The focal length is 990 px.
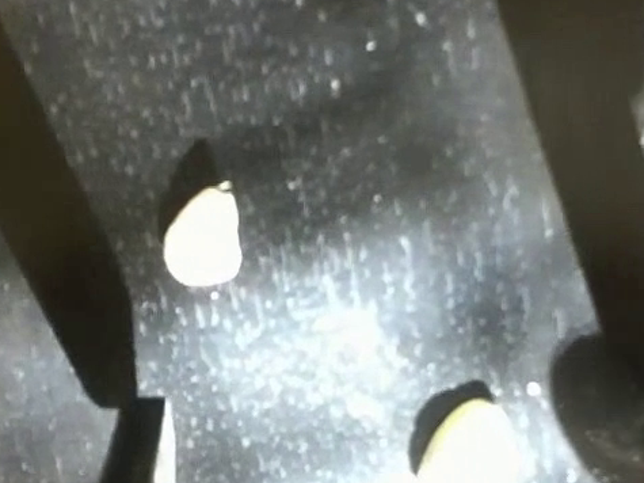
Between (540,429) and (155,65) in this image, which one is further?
(540,429)

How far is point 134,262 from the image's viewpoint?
157mm

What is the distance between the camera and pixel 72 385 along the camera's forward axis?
161mm

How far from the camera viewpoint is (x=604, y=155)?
0.527 ft

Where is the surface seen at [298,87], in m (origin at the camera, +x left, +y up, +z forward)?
(0.004, 0.023, 0.153)

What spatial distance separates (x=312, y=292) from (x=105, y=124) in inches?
1.66

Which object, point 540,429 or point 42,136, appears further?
point 540,429

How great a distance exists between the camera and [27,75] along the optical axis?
148 mm

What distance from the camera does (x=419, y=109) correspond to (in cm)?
15.6

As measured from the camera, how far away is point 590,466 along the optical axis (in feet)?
0.57

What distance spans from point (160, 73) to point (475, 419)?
0.254 feet

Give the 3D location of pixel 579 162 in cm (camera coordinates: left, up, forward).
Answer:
(-4.0, 1.2, 16.0)

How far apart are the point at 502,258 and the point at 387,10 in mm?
43

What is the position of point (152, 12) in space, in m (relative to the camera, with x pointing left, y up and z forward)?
(0.025, 0.034, 0.148)

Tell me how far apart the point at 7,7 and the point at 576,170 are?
3.55 inches

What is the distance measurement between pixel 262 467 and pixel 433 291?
0.04 m

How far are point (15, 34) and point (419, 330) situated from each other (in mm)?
78

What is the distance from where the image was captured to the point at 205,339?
0.16m

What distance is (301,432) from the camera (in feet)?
0.55

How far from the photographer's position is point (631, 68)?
0.16 metres
